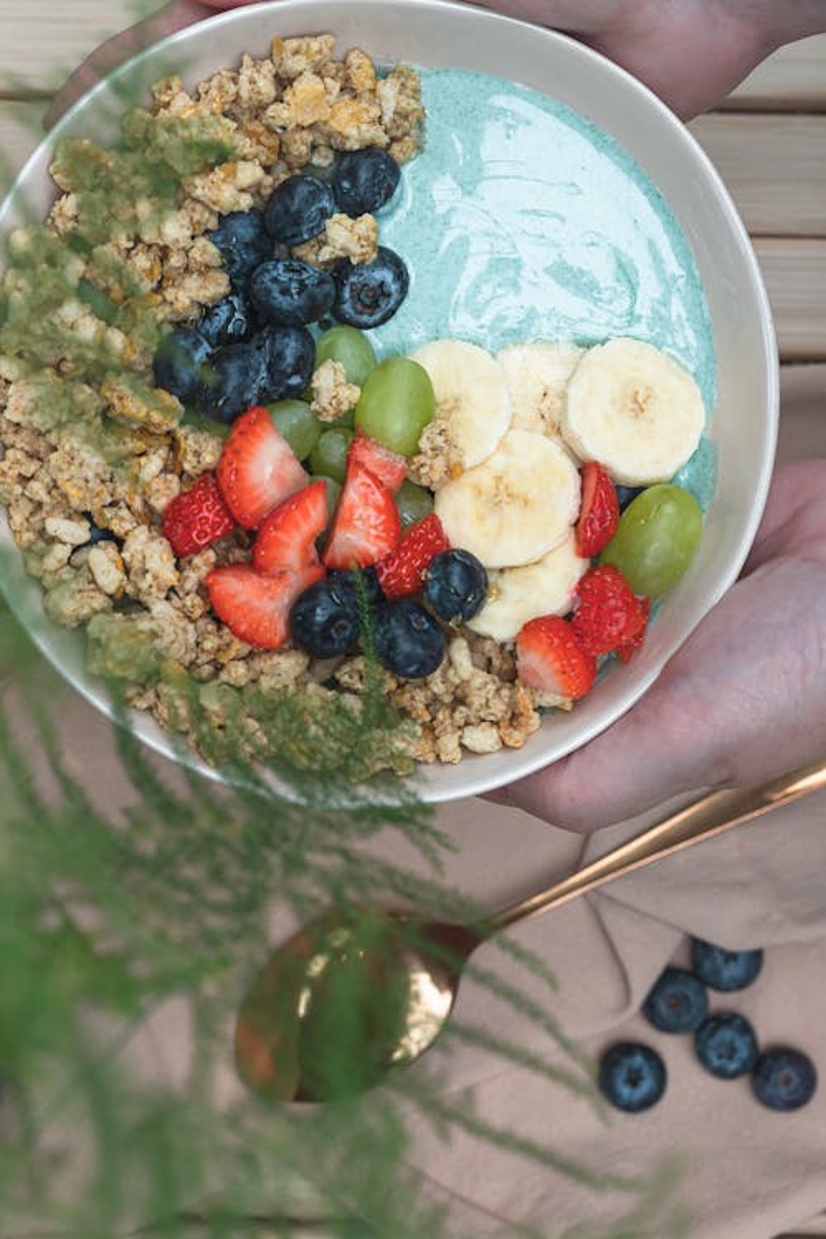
Prompt: I need the width of the banana slice @ (633,412).
Response: about 3.0 centimetres

Prompt: Quick one: is the sliced strawberry @ (256,468) under 4 centimetres wide?
Response: yes

Prompt: Let's figure out how wide the green grape @ (656,539) is.
Response: about 1.7 centimetres

Prompt: The sliced strawberry @ (256,468), length end to end?
Response: about 2.5 centimetres

